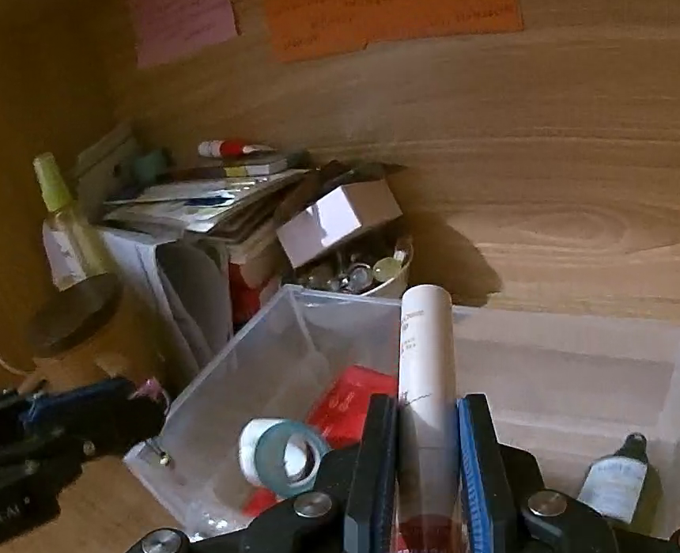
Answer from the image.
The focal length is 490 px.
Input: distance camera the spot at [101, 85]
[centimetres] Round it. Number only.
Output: 50
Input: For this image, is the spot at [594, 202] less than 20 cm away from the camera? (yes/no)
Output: no
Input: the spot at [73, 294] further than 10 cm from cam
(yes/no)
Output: yes
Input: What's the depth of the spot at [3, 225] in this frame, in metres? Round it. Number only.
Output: 0.42
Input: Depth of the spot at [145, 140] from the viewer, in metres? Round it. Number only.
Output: 0.52
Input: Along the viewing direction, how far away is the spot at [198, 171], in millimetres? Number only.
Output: 449
